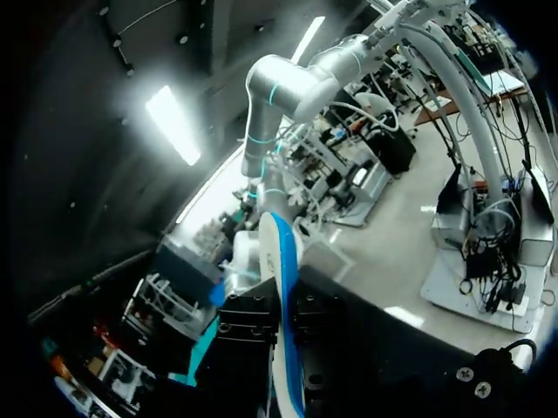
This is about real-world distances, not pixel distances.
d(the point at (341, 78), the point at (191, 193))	5.48 m
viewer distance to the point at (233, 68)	2.06 m
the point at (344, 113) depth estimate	1.86 m
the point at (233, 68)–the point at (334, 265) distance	3.02 m
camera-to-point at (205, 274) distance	1.81 m
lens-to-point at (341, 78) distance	0.32 m
